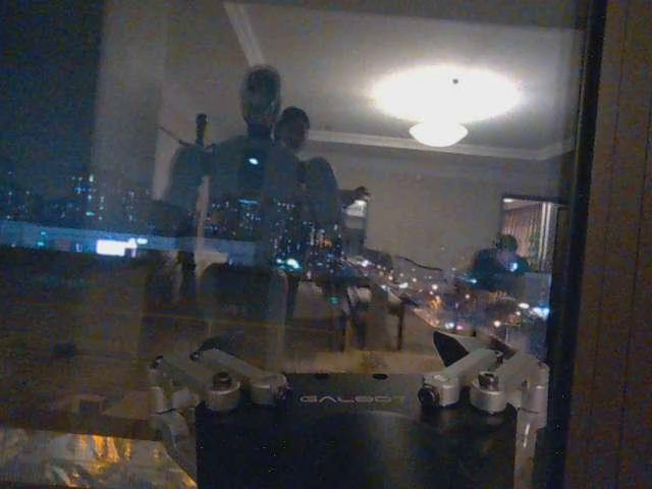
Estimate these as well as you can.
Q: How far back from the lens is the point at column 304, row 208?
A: 10.2 centimetres
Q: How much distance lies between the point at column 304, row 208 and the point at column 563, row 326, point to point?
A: 6.9 centimetres
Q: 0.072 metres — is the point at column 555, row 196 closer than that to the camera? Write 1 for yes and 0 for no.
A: 0
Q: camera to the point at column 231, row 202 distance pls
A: 10.1 centimetres
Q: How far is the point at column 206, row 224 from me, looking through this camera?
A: 10.4 centimetres
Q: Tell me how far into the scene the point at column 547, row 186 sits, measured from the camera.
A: 9.7 centimetres
